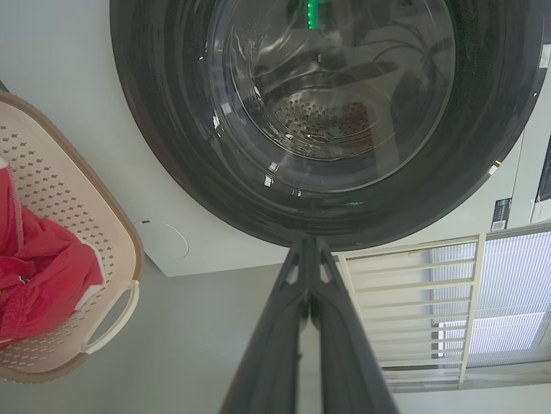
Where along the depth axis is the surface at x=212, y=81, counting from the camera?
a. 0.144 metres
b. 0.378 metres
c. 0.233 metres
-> b
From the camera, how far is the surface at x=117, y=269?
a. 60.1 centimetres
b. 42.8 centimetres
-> b
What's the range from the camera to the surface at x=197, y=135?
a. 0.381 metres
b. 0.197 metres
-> a
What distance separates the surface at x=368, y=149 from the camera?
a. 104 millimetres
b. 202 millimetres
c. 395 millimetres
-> c
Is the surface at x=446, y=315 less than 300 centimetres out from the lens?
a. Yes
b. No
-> a
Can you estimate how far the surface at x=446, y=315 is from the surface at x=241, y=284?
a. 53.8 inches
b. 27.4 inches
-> a
